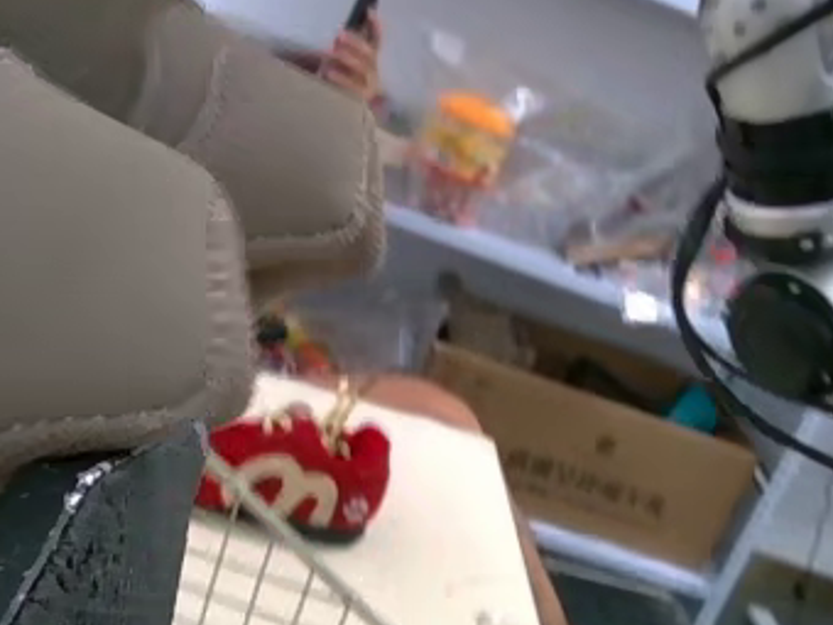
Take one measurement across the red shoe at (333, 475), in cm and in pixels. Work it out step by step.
Actual size ≈ 8.6 cm
Edge pixels: (273, 415), (373, 515)
Size in pixels = √((373 − 273)² + (515 − 415)²) = 141 px
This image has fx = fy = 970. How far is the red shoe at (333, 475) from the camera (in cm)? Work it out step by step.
Depth = focal length × actual size / size in pixels = 970 × 8.6 / 141 = 59.2 cm
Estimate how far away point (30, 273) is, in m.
0.081
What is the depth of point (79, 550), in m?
0.070
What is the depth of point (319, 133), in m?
0.150
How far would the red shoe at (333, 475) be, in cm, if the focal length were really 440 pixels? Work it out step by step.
Depth = focal length × actual size / size in pixels = 440 × 8.6 / 141 = 26.8 cm
